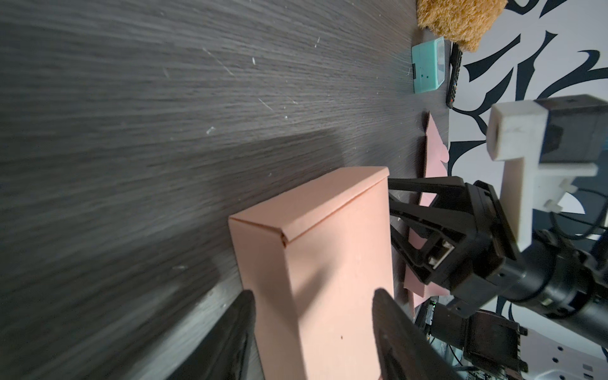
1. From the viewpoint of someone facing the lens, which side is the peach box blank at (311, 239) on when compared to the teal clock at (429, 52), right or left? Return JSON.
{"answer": "right"}
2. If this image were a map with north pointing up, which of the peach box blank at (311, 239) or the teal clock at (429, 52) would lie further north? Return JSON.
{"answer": "the teal clock"}
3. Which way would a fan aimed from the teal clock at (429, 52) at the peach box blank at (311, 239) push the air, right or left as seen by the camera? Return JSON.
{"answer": "left"}
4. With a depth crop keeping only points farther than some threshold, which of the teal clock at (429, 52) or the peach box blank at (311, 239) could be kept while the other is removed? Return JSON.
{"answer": "the teal clock"}
